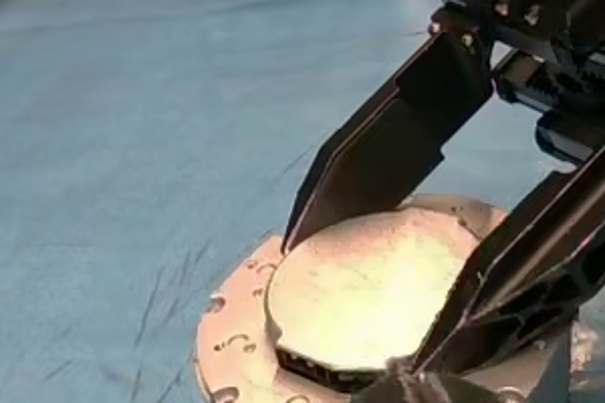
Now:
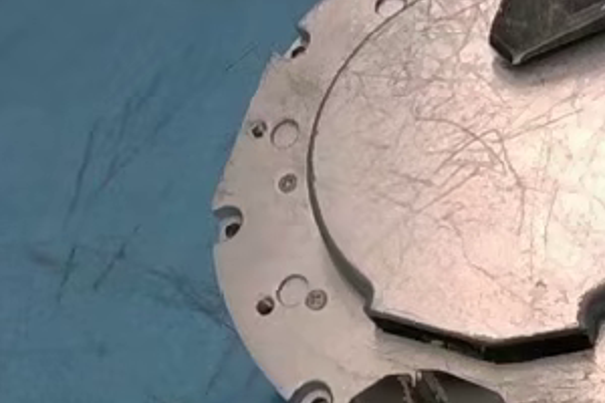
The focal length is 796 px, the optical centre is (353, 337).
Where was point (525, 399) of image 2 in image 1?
out of view
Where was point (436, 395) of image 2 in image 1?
on the gripper
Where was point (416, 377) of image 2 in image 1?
on the gripper
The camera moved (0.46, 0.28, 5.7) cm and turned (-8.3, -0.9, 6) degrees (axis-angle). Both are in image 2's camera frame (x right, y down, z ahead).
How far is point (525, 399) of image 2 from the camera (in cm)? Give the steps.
In image 1: out of view, so can't triangulate
Depth ≈ 10.6 cm
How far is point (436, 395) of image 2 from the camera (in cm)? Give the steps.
In image 1: it moves with the camera, so can't triangulate
Depth ≈ 9.9 cm
